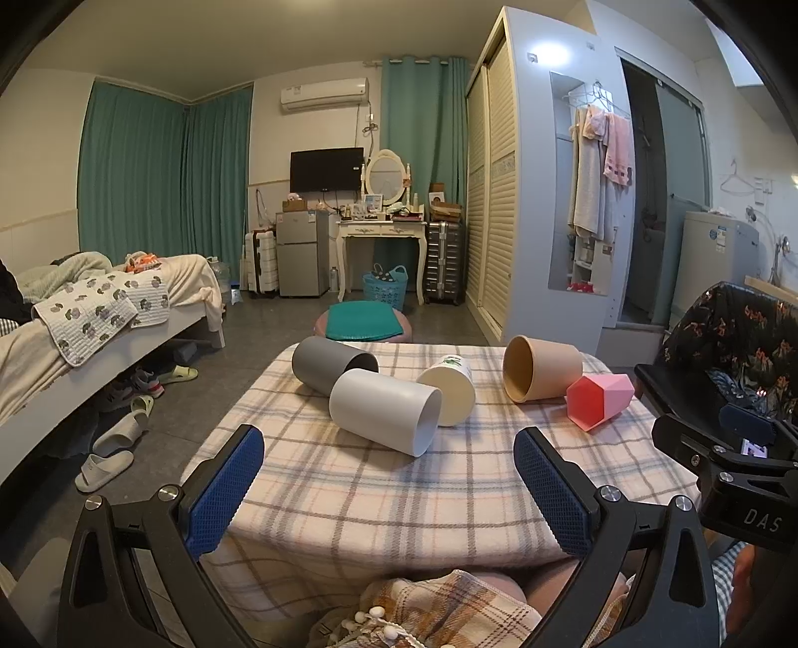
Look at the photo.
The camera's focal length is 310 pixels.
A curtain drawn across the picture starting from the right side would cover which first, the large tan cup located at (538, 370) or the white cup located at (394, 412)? the large tan cup
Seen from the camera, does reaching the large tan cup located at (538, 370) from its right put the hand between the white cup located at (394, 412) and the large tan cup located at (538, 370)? no
